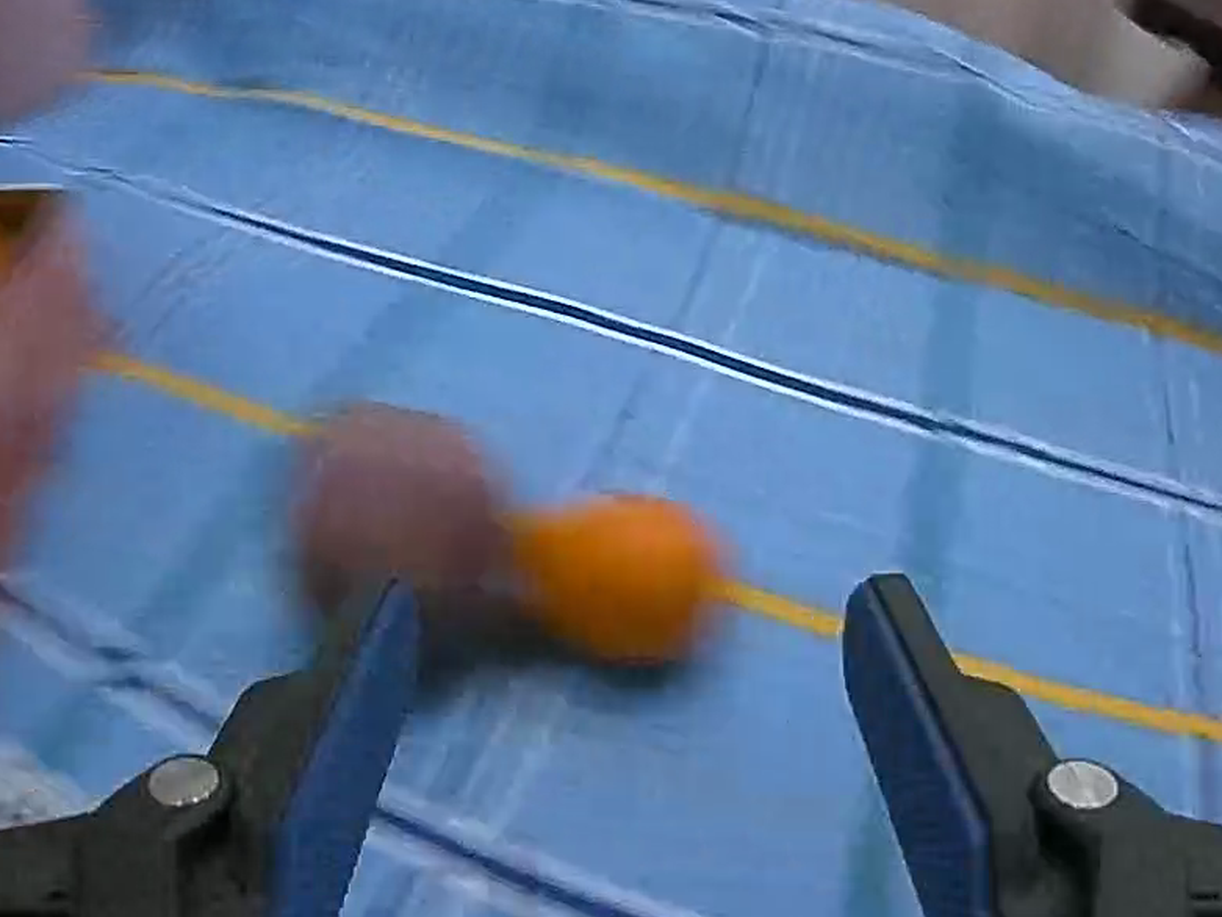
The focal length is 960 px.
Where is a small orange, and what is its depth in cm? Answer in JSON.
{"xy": [623, 576], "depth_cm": 18.5}
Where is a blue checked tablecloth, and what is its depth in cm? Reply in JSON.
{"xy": [928, 271], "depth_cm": 31.8}
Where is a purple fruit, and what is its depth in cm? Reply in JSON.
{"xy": [404, 514], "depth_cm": 16.8}
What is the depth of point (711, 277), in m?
0.309
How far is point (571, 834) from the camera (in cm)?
16.1
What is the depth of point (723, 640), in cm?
20.0
